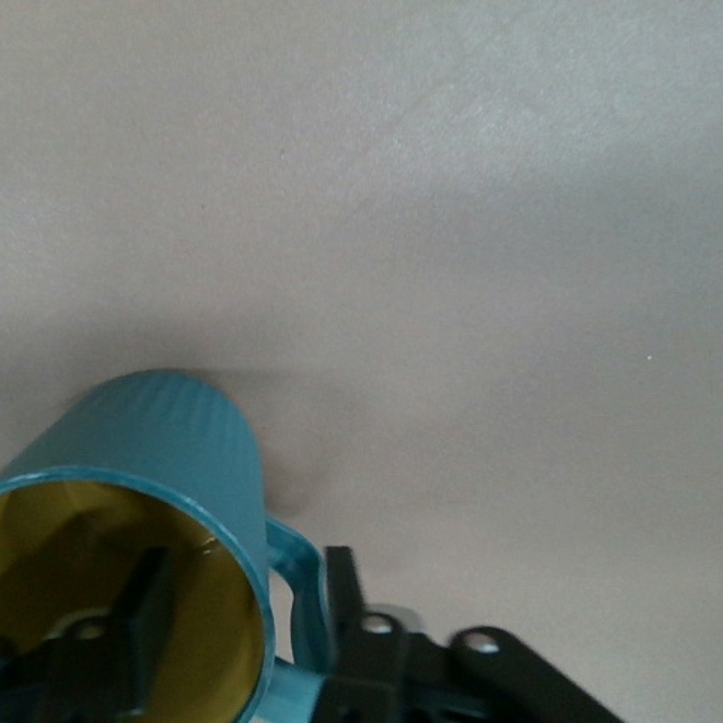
How much should the hand move in the plane normal to the approach direction to point right at the cup at (x=161, y=437)? Tell me briefly.
The move is 2.0 centimetres left and 4.3 centimetres up.
What's the depth of the cup at (x=161, y=437) in this frame? Tell me briefly.
Somewhere near 14.6 centimetres.
